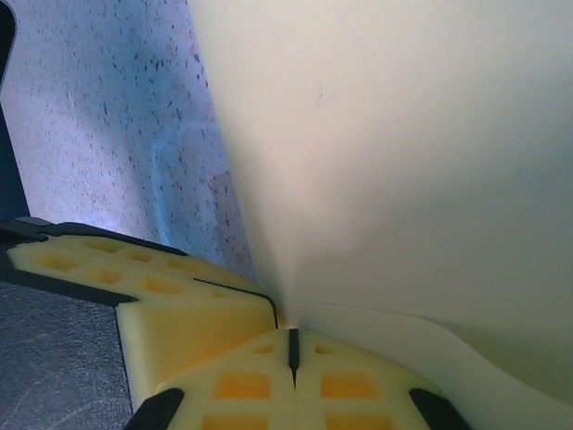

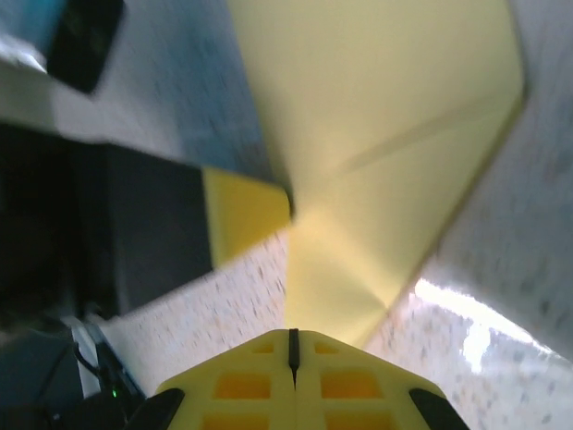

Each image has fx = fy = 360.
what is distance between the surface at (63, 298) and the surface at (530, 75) 149 mm
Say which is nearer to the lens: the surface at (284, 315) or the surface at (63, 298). The surface at (63, 298)
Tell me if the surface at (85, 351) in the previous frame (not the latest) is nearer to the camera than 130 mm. Yes
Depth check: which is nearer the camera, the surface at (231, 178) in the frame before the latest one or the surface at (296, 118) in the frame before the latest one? The surface at (296, 118) in the frame before the latest one
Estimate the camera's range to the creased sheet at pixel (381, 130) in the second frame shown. 112 mm
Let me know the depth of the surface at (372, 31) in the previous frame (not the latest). 59 mm
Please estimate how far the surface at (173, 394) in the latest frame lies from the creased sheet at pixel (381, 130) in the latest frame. 90 mm
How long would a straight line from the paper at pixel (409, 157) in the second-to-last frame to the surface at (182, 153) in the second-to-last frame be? 82 mm
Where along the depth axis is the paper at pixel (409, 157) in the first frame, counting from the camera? 60 mm
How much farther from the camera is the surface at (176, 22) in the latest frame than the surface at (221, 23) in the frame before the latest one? 101 mm
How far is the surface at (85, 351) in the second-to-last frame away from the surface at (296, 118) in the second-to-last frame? 62 mm
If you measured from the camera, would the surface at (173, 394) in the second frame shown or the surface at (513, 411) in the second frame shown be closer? The surface at (173, 394) in the second frame shown
